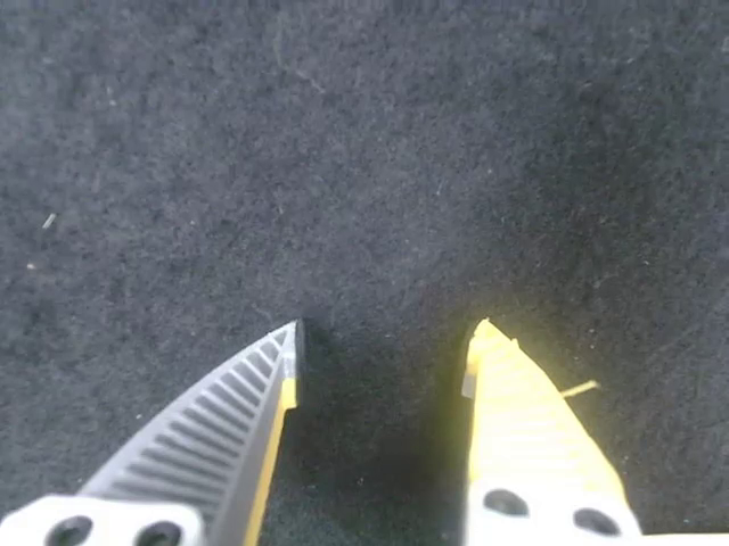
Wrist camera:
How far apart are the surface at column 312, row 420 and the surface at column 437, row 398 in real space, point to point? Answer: 1.3 inches
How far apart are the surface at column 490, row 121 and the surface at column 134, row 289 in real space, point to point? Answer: 3.6 inches
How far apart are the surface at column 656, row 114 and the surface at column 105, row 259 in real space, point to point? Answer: 5.2 inches
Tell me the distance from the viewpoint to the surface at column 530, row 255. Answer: 5.0 inches
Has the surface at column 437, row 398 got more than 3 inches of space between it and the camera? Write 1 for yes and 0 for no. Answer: 1
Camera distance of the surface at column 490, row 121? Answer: 4.7 inches
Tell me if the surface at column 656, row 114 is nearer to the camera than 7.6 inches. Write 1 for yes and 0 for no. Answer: 1
